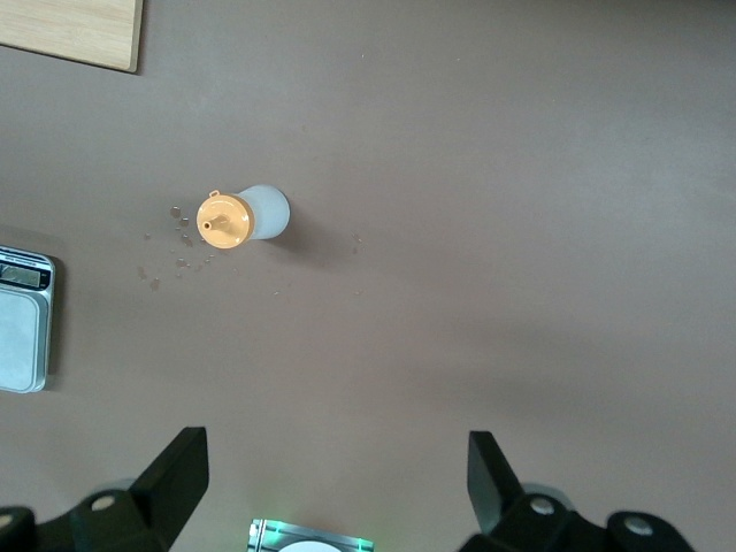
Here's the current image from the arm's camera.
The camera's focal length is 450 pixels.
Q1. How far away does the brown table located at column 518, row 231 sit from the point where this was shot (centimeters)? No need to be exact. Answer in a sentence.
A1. Relative to the camera, the brown table located at column 518, row 231 sits at a depth of 59 cm.

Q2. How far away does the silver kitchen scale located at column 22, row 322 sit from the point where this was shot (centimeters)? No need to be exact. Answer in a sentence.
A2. Relative to the camera, the silver kitchen scale located at column 22, row 322 sits at a depth of 60 cm.

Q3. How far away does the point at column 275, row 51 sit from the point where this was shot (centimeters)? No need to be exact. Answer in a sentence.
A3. Relative to the camera, the point at column 275, row 51 sits at a depth of 55 cm.

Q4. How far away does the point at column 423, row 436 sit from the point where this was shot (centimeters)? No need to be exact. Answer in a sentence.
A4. Relative to the camera, the point at column 423, row 436 sits at a depth of 66 cm.

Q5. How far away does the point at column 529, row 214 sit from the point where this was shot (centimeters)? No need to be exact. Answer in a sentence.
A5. Relative to the camera, the point at column 529, row 214 sits at a depth of 59 cm.

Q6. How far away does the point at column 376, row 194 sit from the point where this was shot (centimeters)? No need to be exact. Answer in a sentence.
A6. Relative to the camera, the point at column 376, row 194 sits at a depth of 59 cm.

